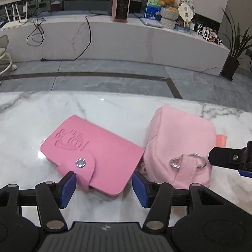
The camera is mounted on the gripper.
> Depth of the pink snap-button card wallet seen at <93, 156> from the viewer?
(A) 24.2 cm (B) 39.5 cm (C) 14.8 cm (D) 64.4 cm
C
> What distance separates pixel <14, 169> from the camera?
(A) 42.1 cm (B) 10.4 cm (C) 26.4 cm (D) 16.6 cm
D
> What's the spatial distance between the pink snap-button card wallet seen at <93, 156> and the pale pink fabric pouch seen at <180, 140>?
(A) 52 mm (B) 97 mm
B
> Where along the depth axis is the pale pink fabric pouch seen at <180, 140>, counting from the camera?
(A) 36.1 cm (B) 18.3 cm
B
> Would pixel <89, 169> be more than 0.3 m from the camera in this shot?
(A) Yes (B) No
B
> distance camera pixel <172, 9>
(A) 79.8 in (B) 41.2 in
B
